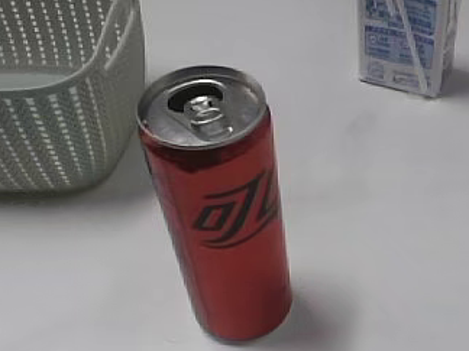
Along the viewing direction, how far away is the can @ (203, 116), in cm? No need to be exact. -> roughly 29 centimeters
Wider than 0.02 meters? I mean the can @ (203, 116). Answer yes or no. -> yes
